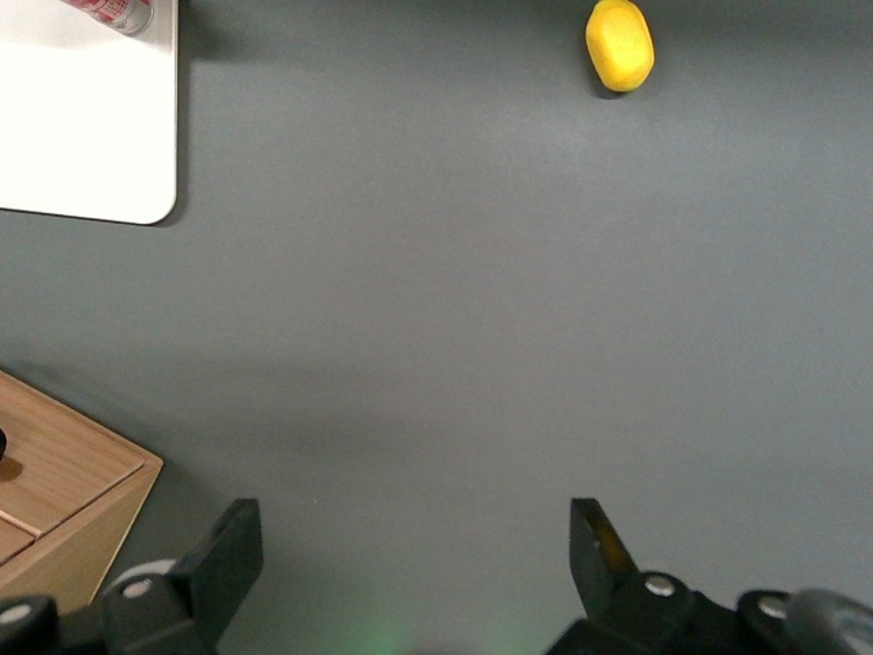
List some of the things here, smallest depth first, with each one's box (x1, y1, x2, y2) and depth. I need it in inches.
- yellow lemon: [585, 0, 655, 91], 18.7 in
- wooden drawer box: [0, 373, 161, 611], 19.6 in
- white board: [0, 0, 179, 224], 20.9 in

